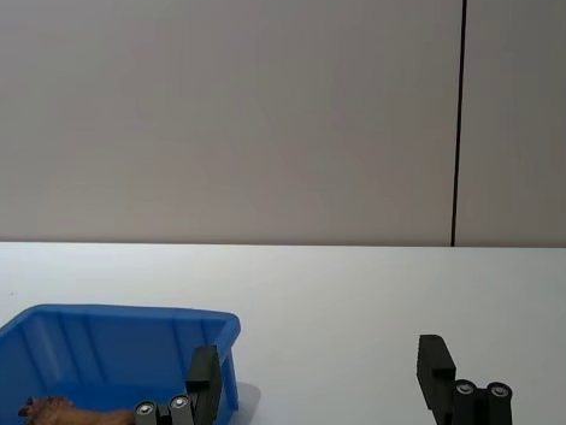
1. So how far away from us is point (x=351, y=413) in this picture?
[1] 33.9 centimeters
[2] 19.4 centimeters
1
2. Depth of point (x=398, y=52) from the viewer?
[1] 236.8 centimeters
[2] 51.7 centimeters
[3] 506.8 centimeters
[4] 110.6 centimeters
2
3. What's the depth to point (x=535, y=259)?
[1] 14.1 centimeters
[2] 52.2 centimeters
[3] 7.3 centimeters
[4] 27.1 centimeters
2
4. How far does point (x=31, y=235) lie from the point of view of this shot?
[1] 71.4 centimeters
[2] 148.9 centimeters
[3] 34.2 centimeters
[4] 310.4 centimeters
1
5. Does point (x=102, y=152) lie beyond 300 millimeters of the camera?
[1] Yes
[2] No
1
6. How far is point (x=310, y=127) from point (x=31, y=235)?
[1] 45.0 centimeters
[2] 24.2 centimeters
1
